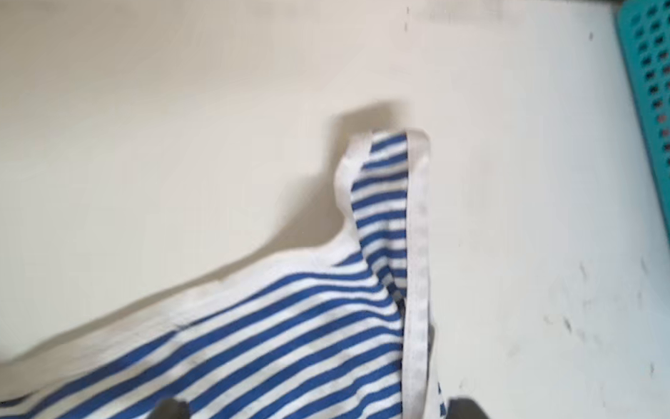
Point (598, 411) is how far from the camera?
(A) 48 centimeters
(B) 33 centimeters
B

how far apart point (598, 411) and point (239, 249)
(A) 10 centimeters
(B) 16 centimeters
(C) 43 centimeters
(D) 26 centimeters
D

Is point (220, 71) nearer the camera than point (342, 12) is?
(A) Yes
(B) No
A

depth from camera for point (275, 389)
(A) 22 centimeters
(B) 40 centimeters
A

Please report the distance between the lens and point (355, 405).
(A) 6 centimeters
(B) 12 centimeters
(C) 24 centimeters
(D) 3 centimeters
C

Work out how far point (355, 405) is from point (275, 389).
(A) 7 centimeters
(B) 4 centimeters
B

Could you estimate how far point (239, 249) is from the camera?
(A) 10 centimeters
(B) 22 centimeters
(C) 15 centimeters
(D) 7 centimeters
B

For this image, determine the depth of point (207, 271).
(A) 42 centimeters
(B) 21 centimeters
B

